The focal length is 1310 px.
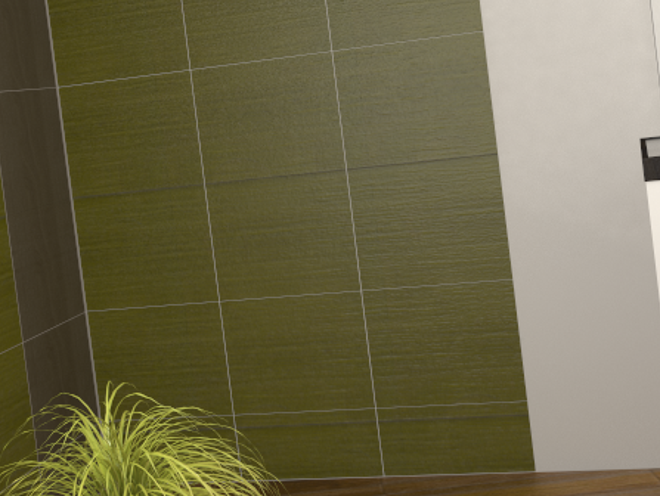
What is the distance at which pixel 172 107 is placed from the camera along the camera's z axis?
4657 millimetres

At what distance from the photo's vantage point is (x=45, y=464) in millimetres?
2314

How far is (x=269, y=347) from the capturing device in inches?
185

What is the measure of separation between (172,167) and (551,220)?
4.40 ft

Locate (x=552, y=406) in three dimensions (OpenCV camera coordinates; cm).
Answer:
(74, 53, 452)

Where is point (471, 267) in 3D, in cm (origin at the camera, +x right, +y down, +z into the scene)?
(48, 6, 451)

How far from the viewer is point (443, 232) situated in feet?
14.8

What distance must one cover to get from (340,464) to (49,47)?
5.99 feet

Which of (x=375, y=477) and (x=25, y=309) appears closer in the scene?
(x=25, y=309)

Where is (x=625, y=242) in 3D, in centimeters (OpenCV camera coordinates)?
(96, -2, 439)

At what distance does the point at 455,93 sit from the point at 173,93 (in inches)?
39.7

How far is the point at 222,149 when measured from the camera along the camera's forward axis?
464 centimetres

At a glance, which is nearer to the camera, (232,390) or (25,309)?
(25,309)

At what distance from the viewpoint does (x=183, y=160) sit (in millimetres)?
4675

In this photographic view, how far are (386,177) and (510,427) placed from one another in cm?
94

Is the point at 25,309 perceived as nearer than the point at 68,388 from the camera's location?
Yes

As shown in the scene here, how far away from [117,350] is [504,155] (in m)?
1.58

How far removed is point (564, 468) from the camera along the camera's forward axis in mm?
4544

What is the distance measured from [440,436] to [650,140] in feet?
4.86

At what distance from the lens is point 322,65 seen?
4515mm

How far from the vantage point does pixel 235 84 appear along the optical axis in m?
4.59
